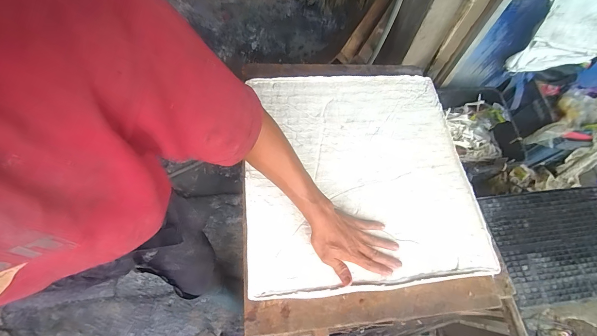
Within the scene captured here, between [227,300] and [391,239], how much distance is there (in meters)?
0.854

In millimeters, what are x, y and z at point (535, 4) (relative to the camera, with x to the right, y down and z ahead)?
(891, -615, 1077)

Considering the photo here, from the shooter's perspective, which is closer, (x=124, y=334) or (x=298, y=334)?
(x=298, y=334)

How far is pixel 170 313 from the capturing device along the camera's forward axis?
1193mm

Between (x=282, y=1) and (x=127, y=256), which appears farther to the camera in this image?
(x=282, y=1)

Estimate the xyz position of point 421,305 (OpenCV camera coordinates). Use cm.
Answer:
(23.1, 25.8, 53.6)

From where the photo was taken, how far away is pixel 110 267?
49.2 centimetres

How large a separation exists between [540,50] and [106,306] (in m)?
2.176

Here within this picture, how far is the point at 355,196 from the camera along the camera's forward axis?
59.1cm

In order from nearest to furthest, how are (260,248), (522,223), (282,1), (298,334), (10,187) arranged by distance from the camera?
(10,187) → (260,248) → (298,334) → (522,223) → (282,1)

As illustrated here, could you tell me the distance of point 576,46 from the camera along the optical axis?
127.8 cm

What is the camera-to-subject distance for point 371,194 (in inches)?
23.44

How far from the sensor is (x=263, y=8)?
83.27 inches

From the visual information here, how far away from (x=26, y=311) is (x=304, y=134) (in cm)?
144.5

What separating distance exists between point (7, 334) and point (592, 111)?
2736 millimetres

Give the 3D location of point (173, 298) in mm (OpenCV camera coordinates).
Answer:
(-536, 556, 1221)

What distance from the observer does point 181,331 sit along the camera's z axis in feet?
3.829

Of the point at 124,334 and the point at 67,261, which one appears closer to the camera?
the point at 67,261

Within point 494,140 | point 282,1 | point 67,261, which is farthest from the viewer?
point 282,1

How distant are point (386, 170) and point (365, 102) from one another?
0.602 ft

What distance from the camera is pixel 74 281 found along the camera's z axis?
19.05 inches

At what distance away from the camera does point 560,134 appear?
1.296 metres

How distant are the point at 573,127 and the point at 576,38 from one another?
1.276ft
